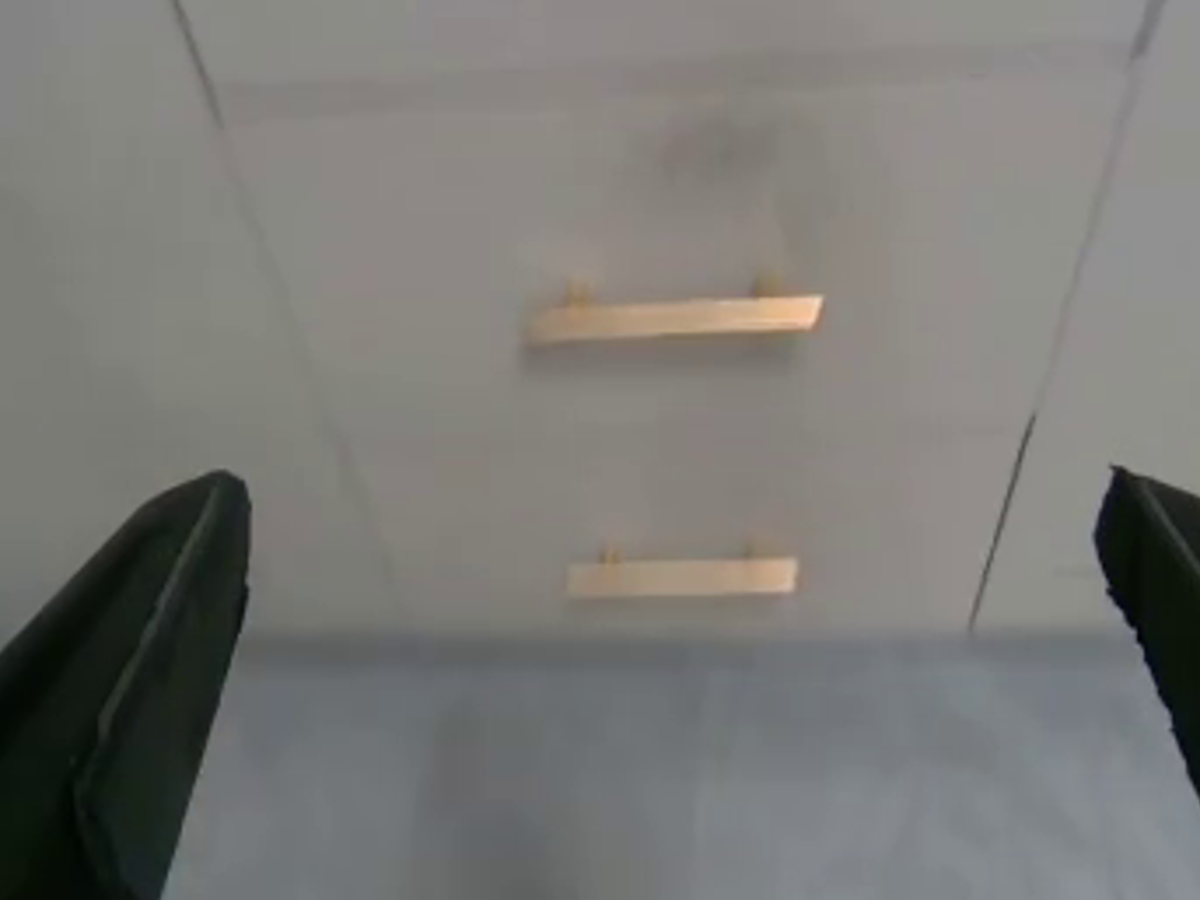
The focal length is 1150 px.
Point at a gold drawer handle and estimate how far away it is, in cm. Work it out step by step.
Pixel: (767, 313)
Edges: (532, 316), (819, 303)
Size in pixels = sqrt((819 - 532)^2 + (316 - 303)^2) = 287 px
Physical size ≈ 15.1 cm
Depth = focal length * physical size / size in pixels = 1150 * 15.1 / 287 = 60.5 cm
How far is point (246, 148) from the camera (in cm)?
54.3
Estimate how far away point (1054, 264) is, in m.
0.589
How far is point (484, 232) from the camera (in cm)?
57.8
